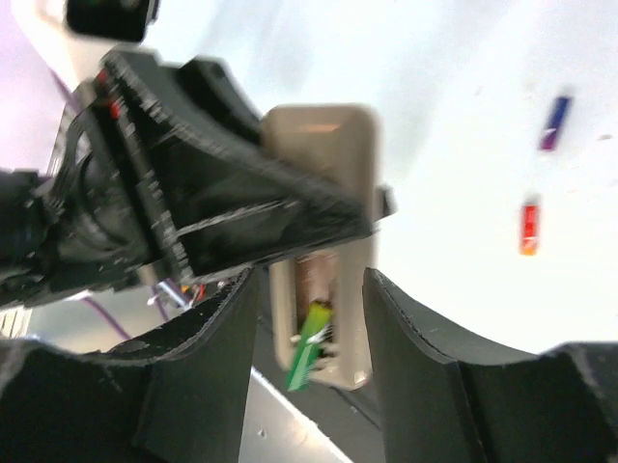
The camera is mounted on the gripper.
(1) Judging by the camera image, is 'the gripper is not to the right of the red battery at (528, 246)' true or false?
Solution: True
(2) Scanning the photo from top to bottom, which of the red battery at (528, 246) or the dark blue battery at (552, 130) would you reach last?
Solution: The red battery
